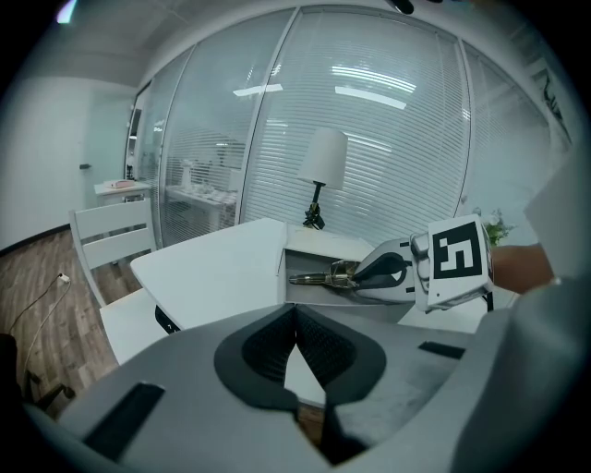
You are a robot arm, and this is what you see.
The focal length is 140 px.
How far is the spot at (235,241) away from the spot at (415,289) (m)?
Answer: ~0.411 metres
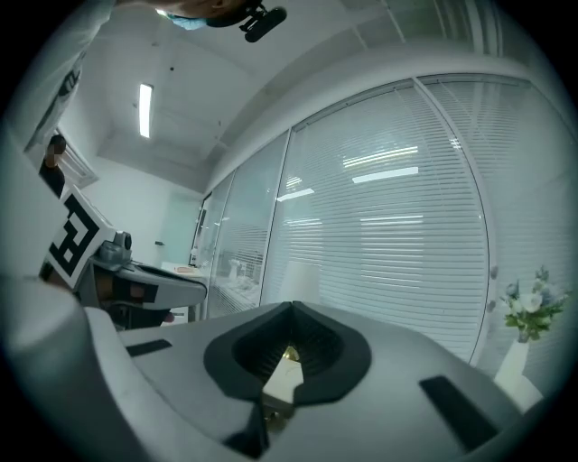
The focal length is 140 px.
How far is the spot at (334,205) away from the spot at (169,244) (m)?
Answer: ~3.743 metres
